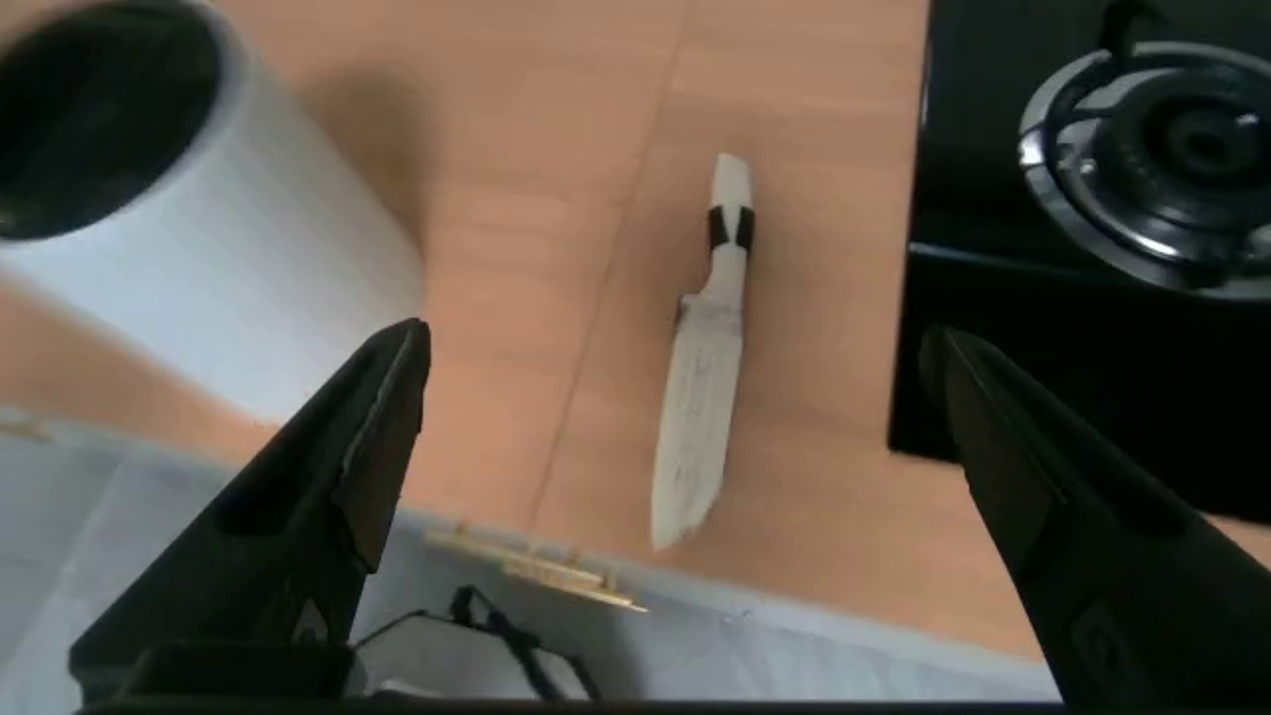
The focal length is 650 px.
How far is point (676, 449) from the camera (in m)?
0.386
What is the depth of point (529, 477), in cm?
40.2
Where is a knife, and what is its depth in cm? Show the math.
Position in the image: (707, 378)
Endpoints: (672, 349), (741, 361)
Apparent size = √((741 − 672)² + (361 − 349)²) = 70 px
Actual size ≈ 4.3 cm
Distance = focal length × actual size ÷ apparent size = 650 × 4.3 ÷ 70 = 39.9 cm
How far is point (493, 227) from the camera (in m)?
0.480
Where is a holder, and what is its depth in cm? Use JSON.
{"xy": [179, 219], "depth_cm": 27.5}
